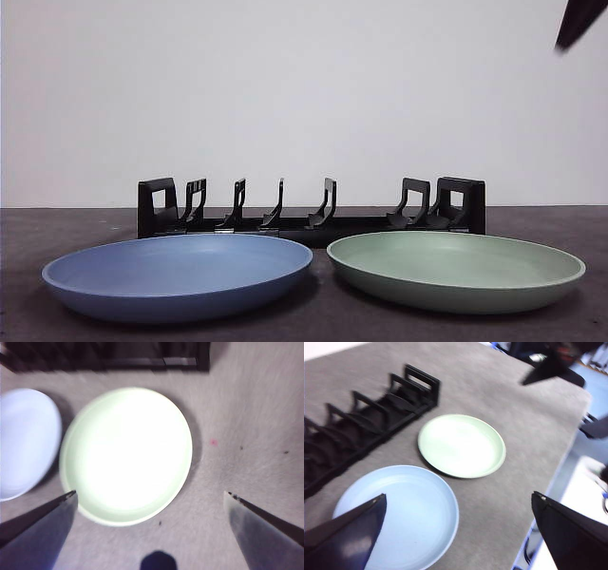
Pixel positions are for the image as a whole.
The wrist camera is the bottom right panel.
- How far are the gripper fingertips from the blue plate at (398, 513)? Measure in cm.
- 28.3 centimetres
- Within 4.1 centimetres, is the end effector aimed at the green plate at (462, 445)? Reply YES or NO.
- NO
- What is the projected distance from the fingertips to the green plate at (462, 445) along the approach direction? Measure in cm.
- 38.0 centimetres
